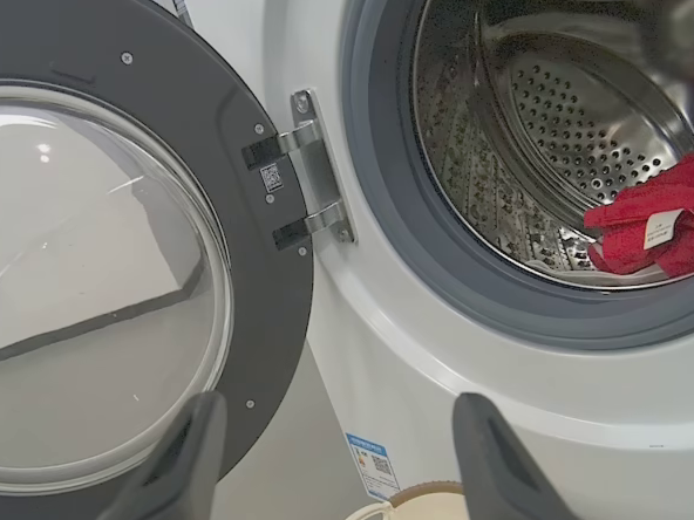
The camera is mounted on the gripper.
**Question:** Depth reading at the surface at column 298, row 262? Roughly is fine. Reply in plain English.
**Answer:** Close to 19 inches.

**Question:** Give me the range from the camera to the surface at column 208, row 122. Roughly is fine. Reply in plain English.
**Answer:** I'd estimate 17 inches.

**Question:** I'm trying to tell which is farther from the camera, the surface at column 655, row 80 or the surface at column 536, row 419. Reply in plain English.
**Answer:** Looks like the surface at column 655, row 80.

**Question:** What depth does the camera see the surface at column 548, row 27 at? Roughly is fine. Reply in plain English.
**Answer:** The surface at column 548, row 27 sits about 24 inches away.

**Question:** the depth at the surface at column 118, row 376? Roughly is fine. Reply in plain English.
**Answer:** 17 inches, roughly.

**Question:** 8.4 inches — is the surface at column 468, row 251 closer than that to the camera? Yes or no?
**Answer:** No.

